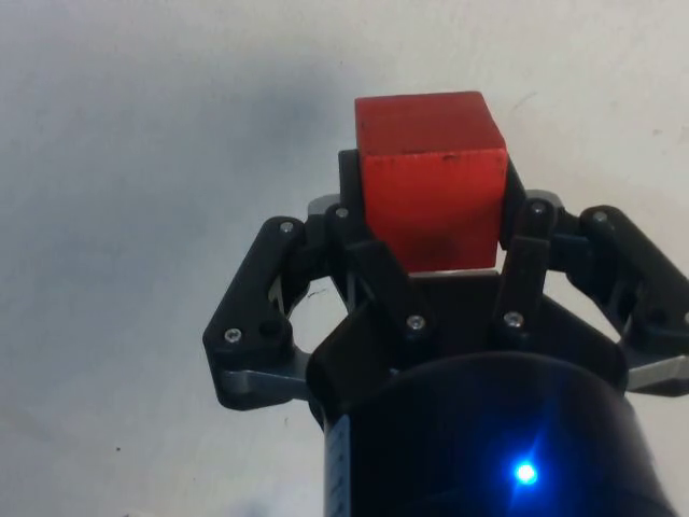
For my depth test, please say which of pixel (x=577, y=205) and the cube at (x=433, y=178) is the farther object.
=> Pixel (x=577, y=205)
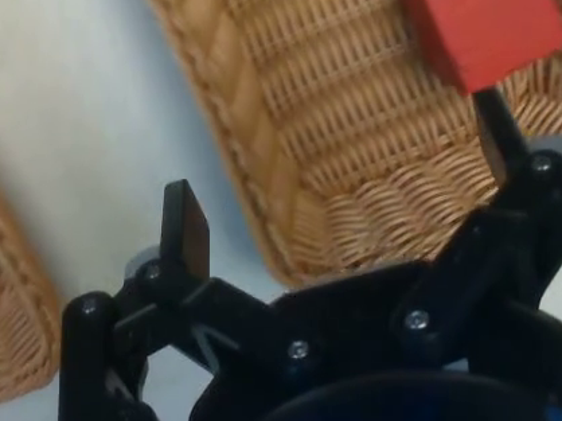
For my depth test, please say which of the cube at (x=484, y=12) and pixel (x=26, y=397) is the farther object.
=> Pixel (x=26, y=397)
